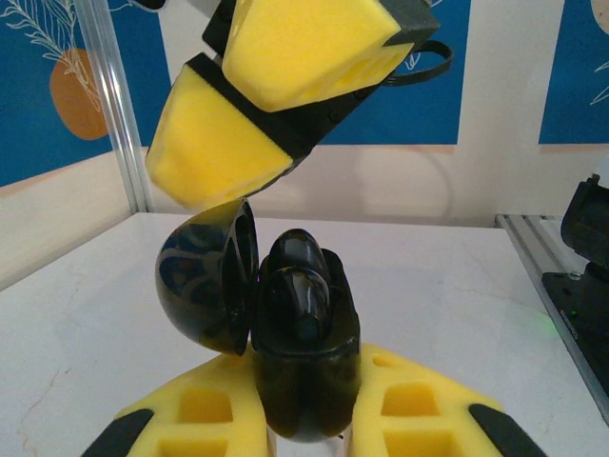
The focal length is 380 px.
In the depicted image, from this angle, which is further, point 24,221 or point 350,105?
point 24,221

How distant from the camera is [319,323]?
66mm

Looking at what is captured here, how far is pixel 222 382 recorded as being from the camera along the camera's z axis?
0.071 meters

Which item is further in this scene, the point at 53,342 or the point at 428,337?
the point at 53,342

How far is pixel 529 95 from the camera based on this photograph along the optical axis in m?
0.577

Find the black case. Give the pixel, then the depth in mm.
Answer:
(306,380), 64 mm

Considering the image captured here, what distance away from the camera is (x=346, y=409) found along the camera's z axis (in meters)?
0.069

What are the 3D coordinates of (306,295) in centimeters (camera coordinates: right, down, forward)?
(0.0, 1.2, 6.9)

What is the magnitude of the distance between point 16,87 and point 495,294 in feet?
2.441

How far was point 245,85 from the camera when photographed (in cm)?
8.3

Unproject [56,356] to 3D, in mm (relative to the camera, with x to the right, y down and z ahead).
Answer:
(-263, 136, 392)

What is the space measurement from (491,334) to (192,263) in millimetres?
396

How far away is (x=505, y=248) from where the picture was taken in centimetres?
54.4

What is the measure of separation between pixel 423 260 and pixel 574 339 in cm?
20.1

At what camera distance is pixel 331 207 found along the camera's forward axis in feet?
2.407

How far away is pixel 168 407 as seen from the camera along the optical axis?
0.064 metres

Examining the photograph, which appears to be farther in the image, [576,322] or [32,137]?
[32,137]

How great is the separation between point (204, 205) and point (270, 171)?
0.036 m
